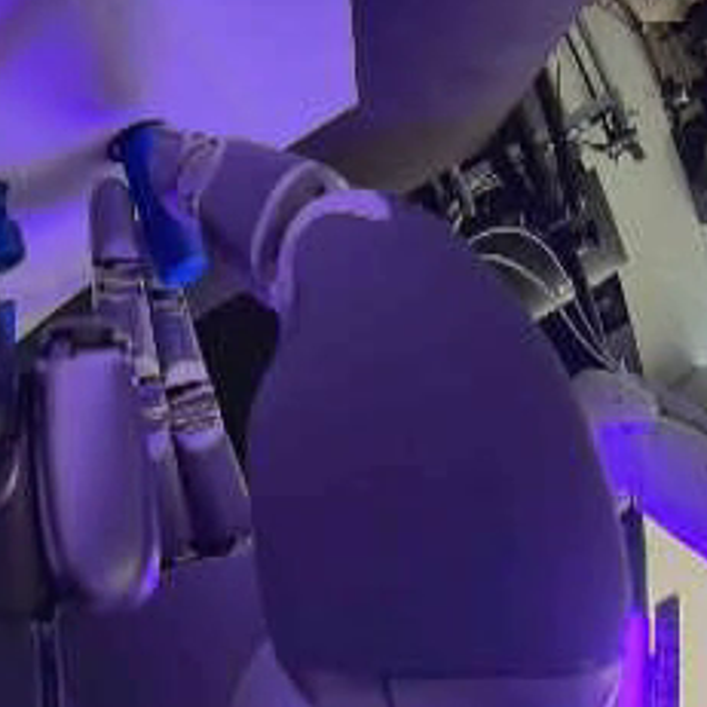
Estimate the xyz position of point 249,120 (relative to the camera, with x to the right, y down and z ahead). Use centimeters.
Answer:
(-4.2, -7.9, 15.7)

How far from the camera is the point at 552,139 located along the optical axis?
0.533 m

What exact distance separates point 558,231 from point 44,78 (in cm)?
59.7

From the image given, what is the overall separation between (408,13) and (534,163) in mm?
431

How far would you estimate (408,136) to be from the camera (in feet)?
1.073

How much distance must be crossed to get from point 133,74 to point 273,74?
6.0 centimetres

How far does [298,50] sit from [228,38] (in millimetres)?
36

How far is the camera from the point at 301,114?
0.184 m

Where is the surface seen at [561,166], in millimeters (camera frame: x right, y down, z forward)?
(304, -202, 530)

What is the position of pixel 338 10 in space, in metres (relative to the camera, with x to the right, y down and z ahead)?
(-0.001, -0.096, 0.125)

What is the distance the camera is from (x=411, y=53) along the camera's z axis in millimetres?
190

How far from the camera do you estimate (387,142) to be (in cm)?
30.9

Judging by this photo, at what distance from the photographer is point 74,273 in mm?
183

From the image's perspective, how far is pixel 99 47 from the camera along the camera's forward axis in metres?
0.074

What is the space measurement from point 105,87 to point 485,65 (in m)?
0.261

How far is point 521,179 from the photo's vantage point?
54.8cm

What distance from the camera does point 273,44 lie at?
0.399 ft
